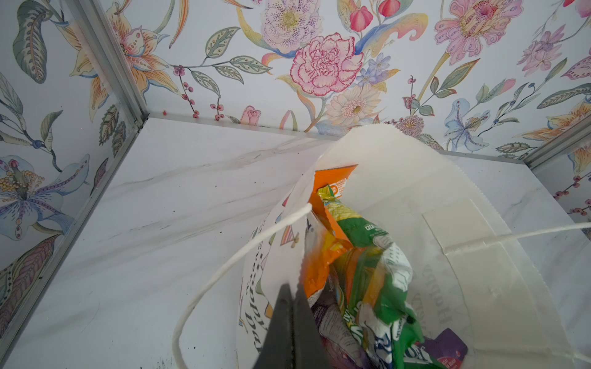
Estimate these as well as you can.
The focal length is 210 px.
**Is point x=66, y=173 less than 66 centimetres away from where the picture was taken?**
Yes.

**Depth of point x=504, y=168 from the viewer, in centimetres? Tell me briefly.**
Estimated at 61.7 centimetres.

**Checking: how far is point x=129, y=323 from my camera right now, in centimetres? Answer in a sentence.**
It's 28.4 centimetres away.

**Could you figure out which of point x=385, y=23 and point x=128, y=126 is farther away? Answer in a sentence.**
I think point x=128, y=126.

**At what distance from the camera does point x=67, y=211 appear, in centimetres? Answer in a sentence.**
Point x=67, y=211 sits about 37.5 centimetres away.

**I'm checking: point x=524, y=142 further than 30 centimetres from the camera?**
Yes.

